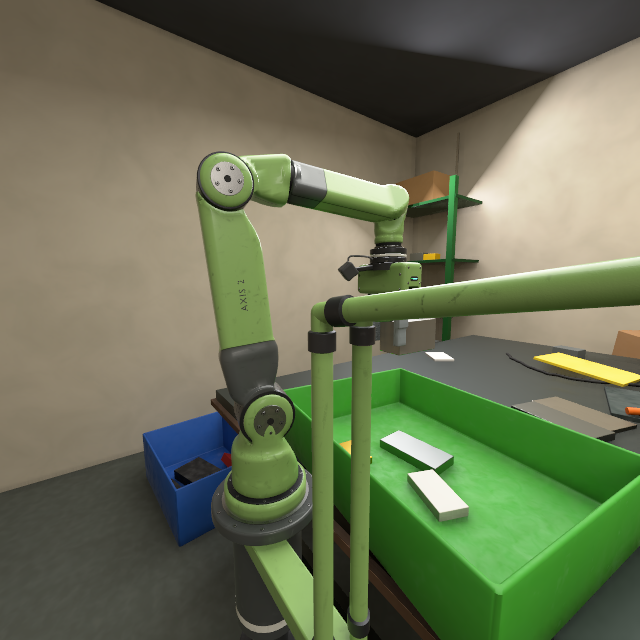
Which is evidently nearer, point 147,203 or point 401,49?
point 147,203

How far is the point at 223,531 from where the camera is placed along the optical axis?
42.3 centimetres

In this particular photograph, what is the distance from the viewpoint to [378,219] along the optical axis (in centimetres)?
49.9

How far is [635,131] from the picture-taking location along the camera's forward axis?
222.6 cm

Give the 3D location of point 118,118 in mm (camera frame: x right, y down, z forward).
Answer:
(-1329, -1329, 1991)

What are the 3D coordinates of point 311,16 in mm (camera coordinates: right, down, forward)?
(-56, -1999, 1989)

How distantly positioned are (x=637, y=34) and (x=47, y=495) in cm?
499.4

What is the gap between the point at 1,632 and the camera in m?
1.11

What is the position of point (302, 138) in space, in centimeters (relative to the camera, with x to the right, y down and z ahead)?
(-16.2, -168.2, 279.7)

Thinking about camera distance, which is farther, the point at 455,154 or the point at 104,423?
the point at 455,154

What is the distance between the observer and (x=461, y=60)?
239.7cm

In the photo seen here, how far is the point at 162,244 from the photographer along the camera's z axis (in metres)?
2.22

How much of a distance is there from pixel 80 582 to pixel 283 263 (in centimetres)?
234.9

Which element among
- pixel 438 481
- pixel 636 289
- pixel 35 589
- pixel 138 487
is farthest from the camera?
pixel 138 487

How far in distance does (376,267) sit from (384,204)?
100 millimetres

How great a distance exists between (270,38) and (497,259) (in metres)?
2.73

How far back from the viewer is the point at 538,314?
2817 millimetres

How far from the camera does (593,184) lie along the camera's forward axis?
2.44m

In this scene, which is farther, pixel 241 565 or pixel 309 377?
pixel 309 377

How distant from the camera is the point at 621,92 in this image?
226.8 cm

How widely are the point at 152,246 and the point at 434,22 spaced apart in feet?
8.13

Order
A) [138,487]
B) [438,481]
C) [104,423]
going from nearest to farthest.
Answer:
[438,481], [138,487], [104,423]

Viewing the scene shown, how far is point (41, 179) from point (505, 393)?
2.79 metres
